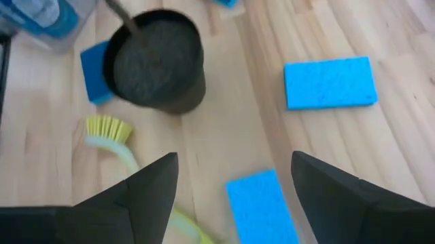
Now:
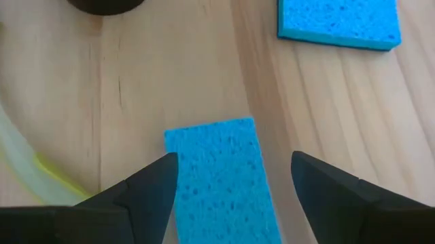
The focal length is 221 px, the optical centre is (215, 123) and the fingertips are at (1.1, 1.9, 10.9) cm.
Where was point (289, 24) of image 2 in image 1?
[293, 103]
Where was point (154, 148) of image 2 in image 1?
[220, 191]
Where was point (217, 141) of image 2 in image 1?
[254, 185]
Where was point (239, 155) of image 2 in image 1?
[268, 192]
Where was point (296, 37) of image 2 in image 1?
[299, 108]
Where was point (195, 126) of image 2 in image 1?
[241, 178]
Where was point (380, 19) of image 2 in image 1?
[359, 85]
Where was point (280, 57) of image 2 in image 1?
[291, 123]
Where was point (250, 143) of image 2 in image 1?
[274, 184]
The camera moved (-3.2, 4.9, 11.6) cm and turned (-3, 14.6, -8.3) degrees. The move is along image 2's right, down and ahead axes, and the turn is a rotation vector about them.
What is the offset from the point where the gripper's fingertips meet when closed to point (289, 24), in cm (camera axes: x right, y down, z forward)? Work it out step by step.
In image 1: (293, 103)
Lens distortion: small
Corrected for the turn = (293, 103) rotated by (3, -14.6, 8.3) degrees = (237, 100)
Shift in y = 100 - 24 = 76 px
Pixels from centre = 100 - 123 = -23 px
Depth = (focal length * move down - pixels from centre * move ahead) / shift = (221 * 4.9 - (-23) * 11.6) / 76 = (1082.9 - (-266.8)) / 76 = 1349.7 / 76 = 17.8 cm
Right of the camera = (x - centre x) * depth / focal length = (289 - 215) * 17.8 / 221 = 6.0 cm
Down from the camera = (y - centre y) * depth / focal length = (24 - 123) * 17.8 / 221 = -8.0 cm
From the fingertips = (right, down, depth) - fingertips = (6.0, -8.0, 17.8) - (1.1, 1.9, 10.9) = (4.9, -9.9, 6.9) cm
Between the fingers? no
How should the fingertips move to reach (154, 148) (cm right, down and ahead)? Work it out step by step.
In image 1: (220, 191)
Lens distortion: small
Corrected for the turn = (220, 191) rotated by (3, -14.6, 8.3) degrees = (154, 176)
Shift in y = 176 - 148 = 28 px
Pixels from centre = 176 - 123 = 53 px
Depth = (focal length * move down - pixels from centre * move ahead) / shift = (221 * 4.9 - 53 * 11.6) / 28 = (1082.9 - 614.8) / 28 = 468.1 / 28 = 16.7 cm
Right of the camera = (x - centre x) * depth / focal length = (154 - 215) * 16.7 / 221 = -4.6 cm
Down from the camera = (y - centre y) * depth / focal length = (148 - 123) * 16.7 / 221 = 1.9 cm
From the fingertips = (right, down, depth) - fingertips = (-4.6, 1.9, 16.7) - (1.1, 1.9, 10.9) = (-5.7, 0.0, 5.8) cm
Between the fingers? no
